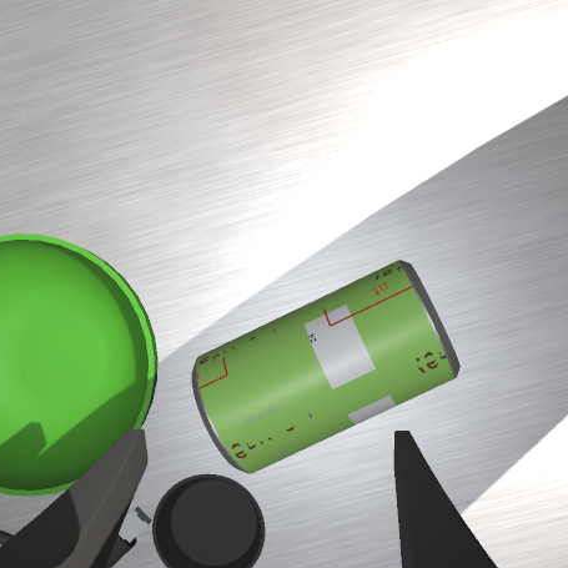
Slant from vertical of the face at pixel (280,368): 71°
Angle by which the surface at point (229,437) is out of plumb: 76°
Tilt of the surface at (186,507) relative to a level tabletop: 0°
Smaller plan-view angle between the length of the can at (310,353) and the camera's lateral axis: 26°
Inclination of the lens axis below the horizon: 82°
